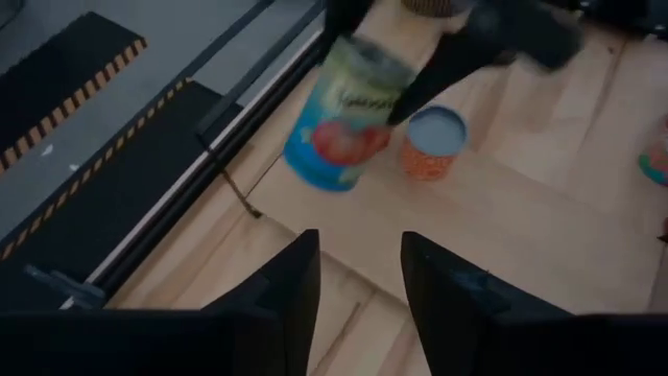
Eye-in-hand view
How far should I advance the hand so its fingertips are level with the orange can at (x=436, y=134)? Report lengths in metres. About 0.250 metres.
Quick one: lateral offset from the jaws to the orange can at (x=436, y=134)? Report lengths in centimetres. Close to 9.2 centimetres to the right.
